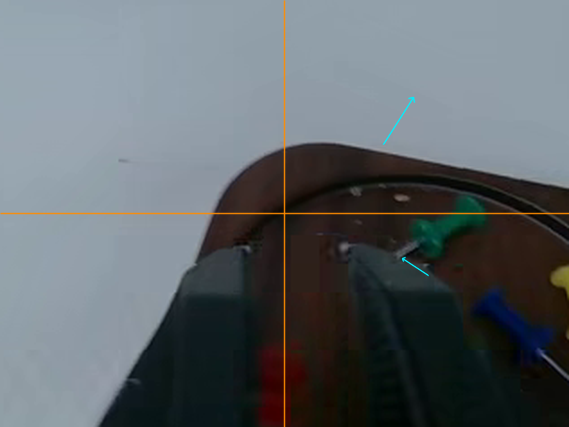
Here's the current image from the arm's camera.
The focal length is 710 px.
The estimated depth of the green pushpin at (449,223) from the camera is fifteen centimetres.
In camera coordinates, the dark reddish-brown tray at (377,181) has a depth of fifteen centimetres.
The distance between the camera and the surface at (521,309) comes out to fourteen centimetres.
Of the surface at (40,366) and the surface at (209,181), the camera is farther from the surface at (209,181).
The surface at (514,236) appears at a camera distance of fifteen centimetres.
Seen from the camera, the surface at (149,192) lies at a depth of sixteen centimetres.
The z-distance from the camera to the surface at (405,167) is sixteen centimetres.
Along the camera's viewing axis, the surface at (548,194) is fifteen centimetres out.
